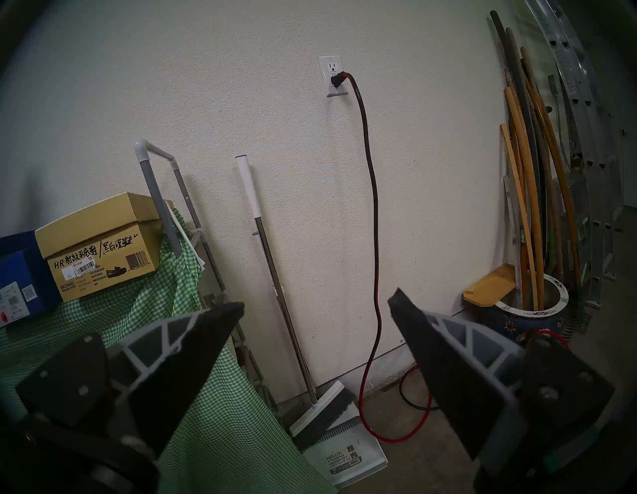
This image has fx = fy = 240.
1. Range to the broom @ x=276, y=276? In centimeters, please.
The camera is 67.8 cm from the broom @ x=276, y=276.
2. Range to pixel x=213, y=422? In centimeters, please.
The camera is 35.7 cm from pixel x=213, y=422.
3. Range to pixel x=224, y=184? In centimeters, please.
The camera is 61.6 cm from pixel x=224, y=184.
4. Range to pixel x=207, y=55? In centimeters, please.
The camera is 53.3 cm from pixel x=207, y=55.
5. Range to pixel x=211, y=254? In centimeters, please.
The camera is 61.7 cm from pixel x=211, y=254.
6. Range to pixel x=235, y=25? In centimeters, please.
The camera is 53.6 cm from pixel x=235, y=25.
